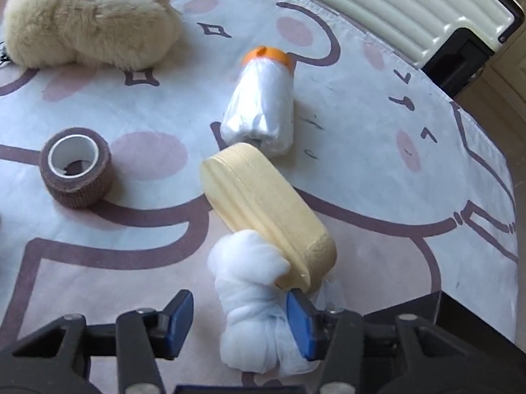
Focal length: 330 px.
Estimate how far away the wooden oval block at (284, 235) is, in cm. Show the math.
Physical size: about 8.7 cm
Edges: (215, 154), (322, 279)
Size in pixels = sqrt((322 - 215)^2 + (279 - 154)^2) = 165 px
Distance from the camera = focal length * physical size / size in pixels = 330 * 8.7 / 165 = 17.4 cm
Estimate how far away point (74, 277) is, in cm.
16.1
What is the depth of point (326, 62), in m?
0.310
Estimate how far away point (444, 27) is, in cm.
30.4
